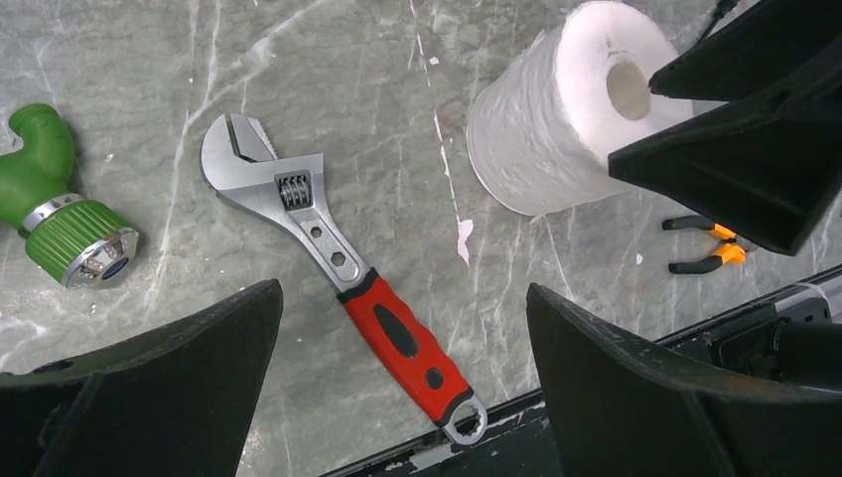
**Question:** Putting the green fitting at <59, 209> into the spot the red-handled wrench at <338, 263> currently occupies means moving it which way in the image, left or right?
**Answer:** right

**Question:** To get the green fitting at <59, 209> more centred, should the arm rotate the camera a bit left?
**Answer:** yes

